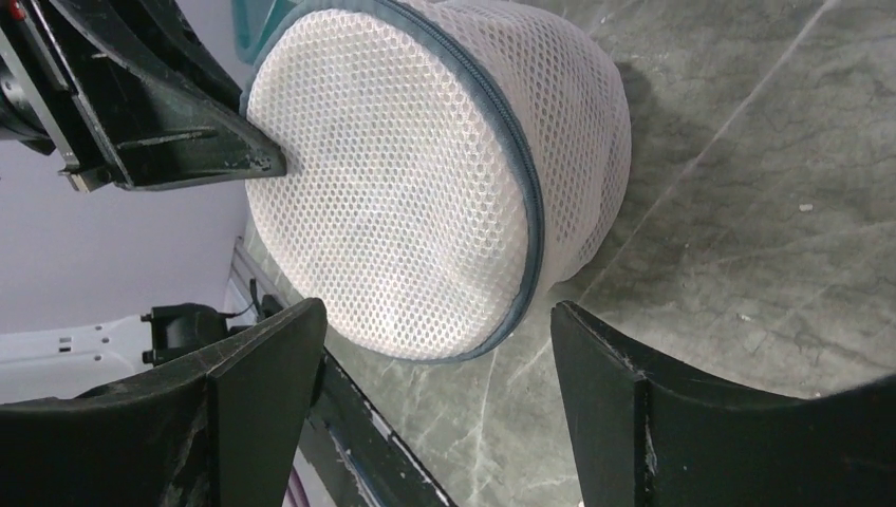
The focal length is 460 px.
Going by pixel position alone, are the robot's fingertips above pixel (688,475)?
yes
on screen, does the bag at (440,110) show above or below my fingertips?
above
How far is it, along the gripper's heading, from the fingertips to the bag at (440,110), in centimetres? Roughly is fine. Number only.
5
